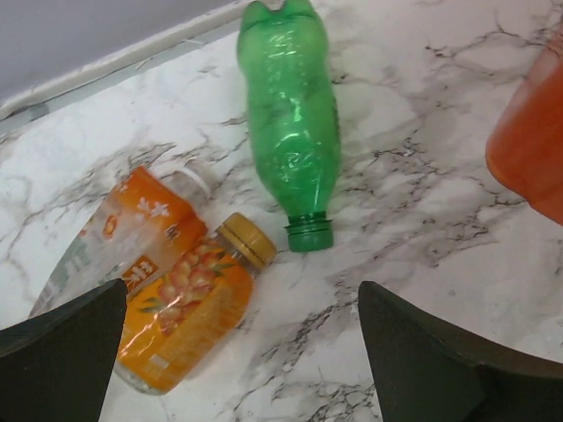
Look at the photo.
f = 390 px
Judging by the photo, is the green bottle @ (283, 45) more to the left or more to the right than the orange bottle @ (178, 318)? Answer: right
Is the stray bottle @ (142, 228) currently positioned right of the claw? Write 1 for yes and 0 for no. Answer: 0
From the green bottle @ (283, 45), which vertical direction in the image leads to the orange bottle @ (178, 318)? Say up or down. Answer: down
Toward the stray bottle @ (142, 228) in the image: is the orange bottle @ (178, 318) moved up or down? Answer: up
